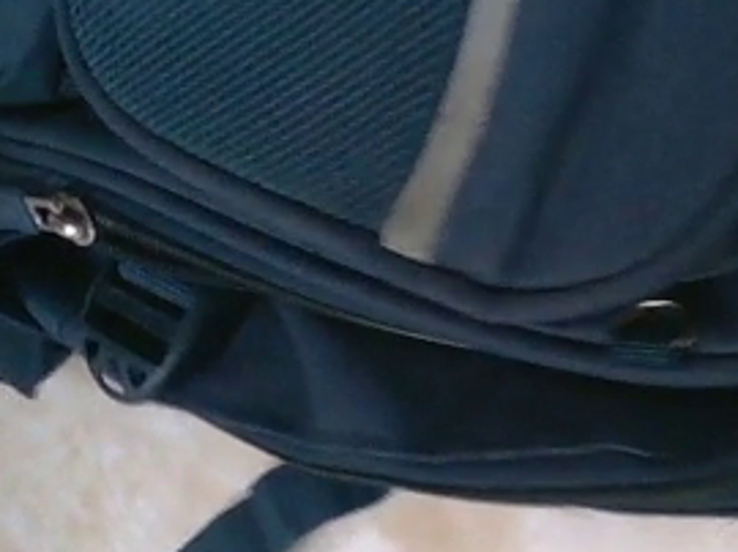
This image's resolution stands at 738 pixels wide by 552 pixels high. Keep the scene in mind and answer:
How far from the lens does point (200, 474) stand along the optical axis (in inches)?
13.77

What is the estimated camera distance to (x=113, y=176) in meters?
0.225

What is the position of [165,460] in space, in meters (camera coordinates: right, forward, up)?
(-0.065, 0.362, -0.061)

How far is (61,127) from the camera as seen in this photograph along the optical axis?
236mm

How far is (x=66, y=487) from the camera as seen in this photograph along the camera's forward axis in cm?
40.7

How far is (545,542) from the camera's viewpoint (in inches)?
9.98

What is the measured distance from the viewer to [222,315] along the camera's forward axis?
9.74 inches

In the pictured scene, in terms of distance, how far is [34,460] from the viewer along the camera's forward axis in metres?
0.423

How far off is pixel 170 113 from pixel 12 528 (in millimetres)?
297

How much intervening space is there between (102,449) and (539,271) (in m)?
0.264

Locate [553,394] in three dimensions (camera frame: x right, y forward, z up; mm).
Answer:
(35, 202, -23)

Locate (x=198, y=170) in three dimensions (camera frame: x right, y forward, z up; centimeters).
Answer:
(-2.8, 19.2, 1.7)

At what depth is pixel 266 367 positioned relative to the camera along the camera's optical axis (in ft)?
0.815

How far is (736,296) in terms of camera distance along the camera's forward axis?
0.159 meters
